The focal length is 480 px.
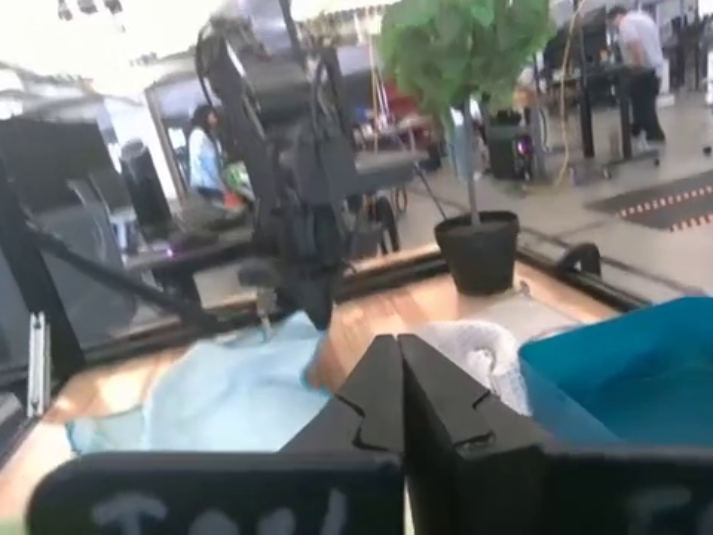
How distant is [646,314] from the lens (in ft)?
1.39

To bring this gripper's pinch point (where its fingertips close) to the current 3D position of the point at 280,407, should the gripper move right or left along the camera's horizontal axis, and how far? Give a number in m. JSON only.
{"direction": "left", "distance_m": 0.092}

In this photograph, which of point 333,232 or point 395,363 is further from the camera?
point 333,232

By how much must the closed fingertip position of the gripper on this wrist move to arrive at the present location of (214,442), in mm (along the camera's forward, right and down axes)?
(380, -154, 160)

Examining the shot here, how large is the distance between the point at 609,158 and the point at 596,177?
0.32 meters

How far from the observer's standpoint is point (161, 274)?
3.485 ft

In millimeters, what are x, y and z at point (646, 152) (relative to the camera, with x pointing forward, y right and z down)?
(4907, 2925, -1160)

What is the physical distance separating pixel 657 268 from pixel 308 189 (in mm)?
2752

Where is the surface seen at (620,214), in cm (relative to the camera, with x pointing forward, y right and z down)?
(355.5, 192.4, -38.5)

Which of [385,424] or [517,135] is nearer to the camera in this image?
[385,424]

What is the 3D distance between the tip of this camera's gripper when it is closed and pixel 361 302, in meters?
0.65

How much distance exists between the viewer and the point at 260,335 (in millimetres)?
722

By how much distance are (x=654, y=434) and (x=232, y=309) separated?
2.074 feet

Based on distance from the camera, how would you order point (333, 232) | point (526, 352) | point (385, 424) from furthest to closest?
point (333, 232) > point (526, 352) > point (385, 424)

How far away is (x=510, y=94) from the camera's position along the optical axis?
0.61 meters

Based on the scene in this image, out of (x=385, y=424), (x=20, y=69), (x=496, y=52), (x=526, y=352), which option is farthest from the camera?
(x=20, y=69)

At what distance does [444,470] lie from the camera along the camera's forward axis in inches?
2.65

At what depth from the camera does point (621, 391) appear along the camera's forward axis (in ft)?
1.41

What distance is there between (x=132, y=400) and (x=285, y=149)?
38.8 centimetres

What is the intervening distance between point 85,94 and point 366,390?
14.517ft

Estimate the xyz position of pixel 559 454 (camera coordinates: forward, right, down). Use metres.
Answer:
(0.039, 0.016, 0.015)

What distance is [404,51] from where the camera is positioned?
0.58 meters

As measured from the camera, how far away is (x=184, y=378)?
0.61 metres

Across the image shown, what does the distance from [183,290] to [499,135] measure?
4.51 metres

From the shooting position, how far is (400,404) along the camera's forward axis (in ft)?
0.24

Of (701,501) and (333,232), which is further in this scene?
(333,232)

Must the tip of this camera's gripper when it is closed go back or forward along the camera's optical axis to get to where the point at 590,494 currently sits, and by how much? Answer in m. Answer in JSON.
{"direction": "back", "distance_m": 0.073}
